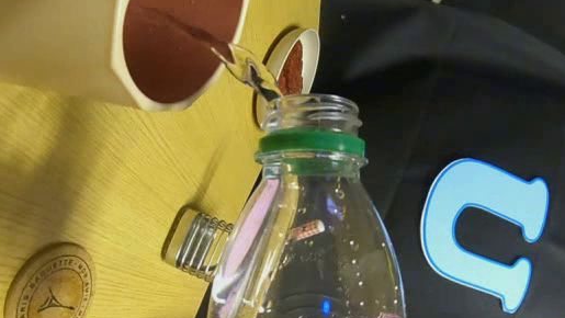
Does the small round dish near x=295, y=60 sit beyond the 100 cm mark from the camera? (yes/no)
No.
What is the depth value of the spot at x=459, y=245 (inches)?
25.8
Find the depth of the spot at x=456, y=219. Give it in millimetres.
681
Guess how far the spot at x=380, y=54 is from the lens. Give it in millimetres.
911
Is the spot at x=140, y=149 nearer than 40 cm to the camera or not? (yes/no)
Yes.
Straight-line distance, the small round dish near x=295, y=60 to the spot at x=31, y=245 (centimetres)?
48.7
